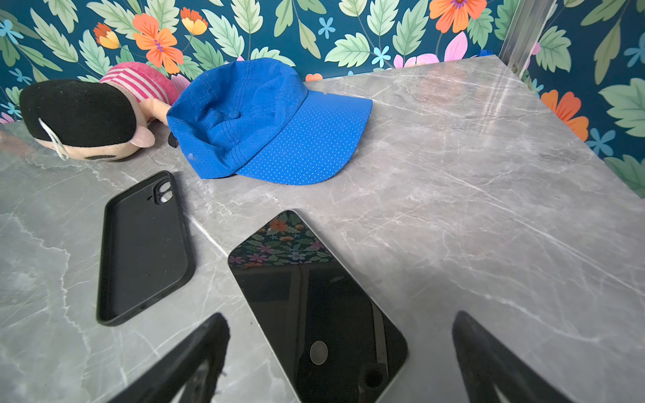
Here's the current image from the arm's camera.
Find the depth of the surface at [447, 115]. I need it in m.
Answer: 0.277m
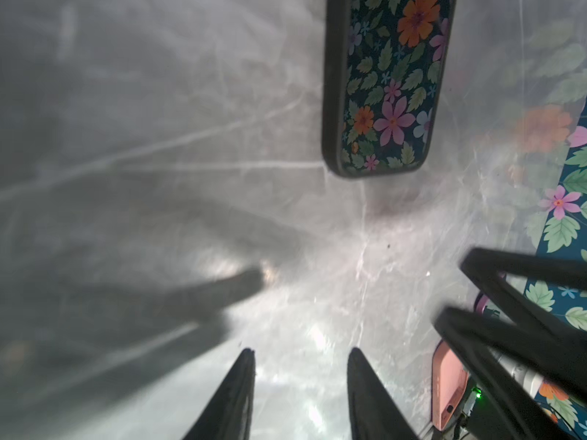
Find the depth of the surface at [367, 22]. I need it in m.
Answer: 0.096m
